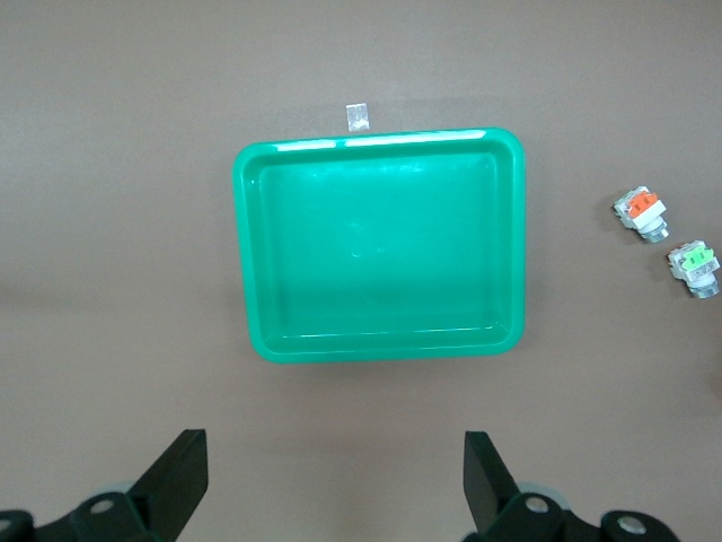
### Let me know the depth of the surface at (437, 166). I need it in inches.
20.3 inches.

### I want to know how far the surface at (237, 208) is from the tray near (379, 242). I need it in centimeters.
17.2 centimeters.

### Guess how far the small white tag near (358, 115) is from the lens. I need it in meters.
0.509 meters.

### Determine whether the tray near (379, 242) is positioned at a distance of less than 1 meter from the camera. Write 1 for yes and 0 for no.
1

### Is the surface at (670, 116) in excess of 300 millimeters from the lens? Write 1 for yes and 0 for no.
1

